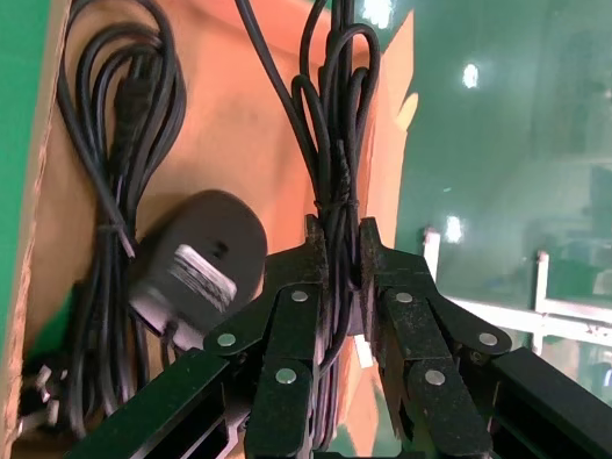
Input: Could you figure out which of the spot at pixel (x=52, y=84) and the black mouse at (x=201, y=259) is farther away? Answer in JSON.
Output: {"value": "black mouse at (x=201, y=259)"}
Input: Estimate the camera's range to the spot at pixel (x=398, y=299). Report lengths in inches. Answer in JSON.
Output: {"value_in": 4.4}
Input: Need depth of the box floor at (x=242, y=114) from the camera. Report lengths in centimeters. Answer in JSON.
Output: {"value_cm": 33.3}
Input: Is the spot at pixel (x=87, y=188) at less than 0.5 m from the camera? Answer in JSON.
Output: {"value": true}
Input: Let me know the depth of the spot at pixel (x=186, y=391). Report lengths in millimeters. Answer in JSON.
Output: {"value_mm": 88}
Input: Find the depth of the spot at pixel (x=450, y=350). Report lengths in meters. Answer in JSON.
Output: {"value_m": 0.102}
